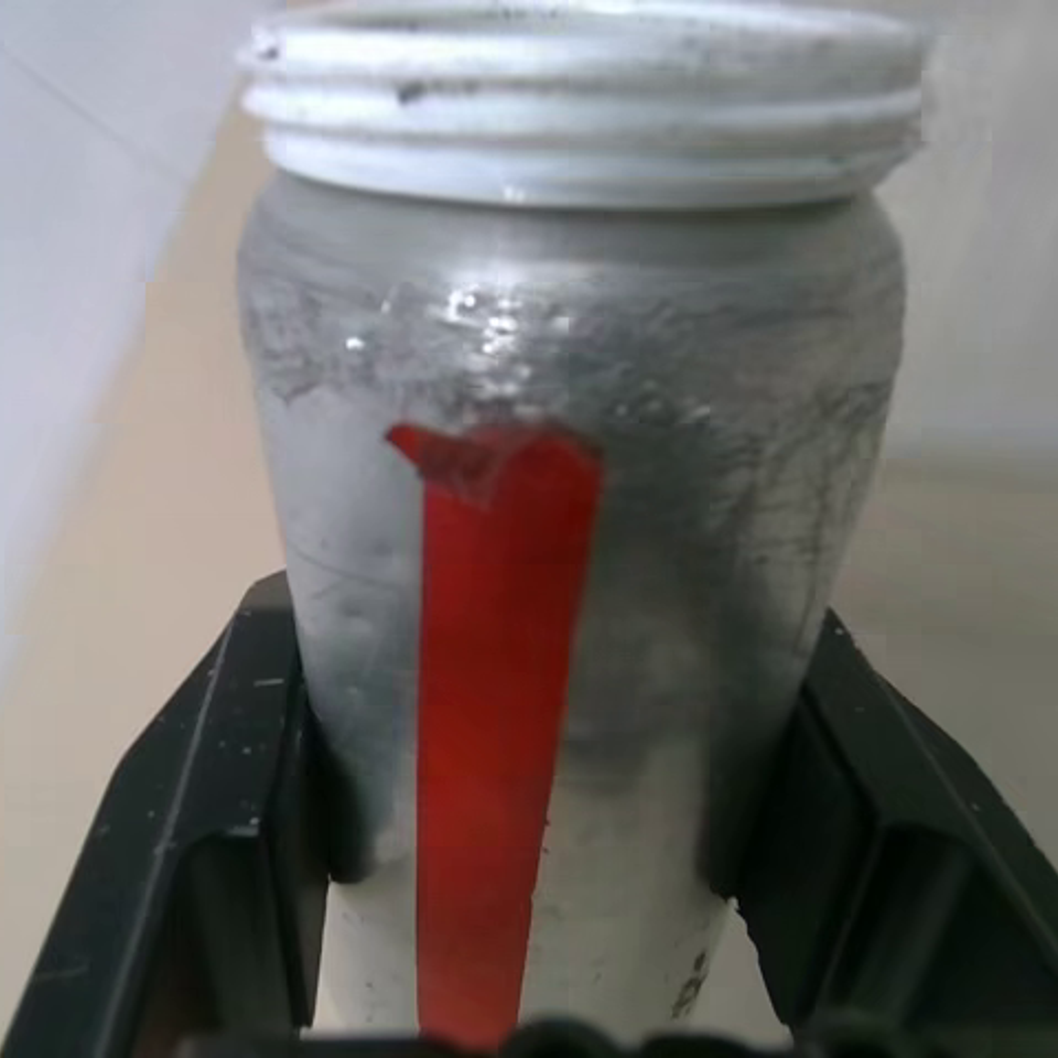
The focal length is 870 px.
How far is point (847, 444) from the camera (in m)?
0.057
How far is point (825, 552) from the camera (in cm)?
5.9
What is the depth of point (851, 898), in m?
0.062
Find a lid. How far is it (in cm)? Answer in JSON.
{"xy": [395, 109], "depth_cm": 5.1}
